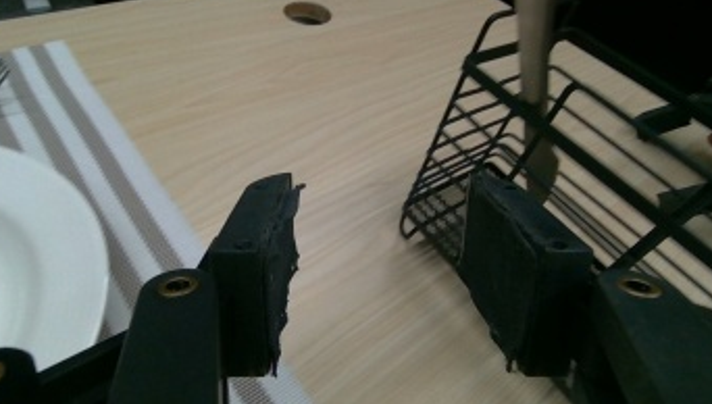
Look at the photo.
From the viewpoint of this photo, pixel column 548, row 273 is 7 cm away.
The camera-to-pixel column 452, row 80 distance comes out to 42 cm.
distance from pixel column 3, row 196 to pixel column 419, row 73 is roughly 33 cm
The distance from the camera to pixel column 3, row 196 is 22 cm.
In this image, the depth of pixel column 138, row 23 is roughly 40 cm.
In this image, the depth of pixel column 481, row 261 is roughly 9 cm.
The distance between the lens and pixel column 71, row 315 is 19 cm.
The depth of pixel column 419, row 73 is 42 cm.
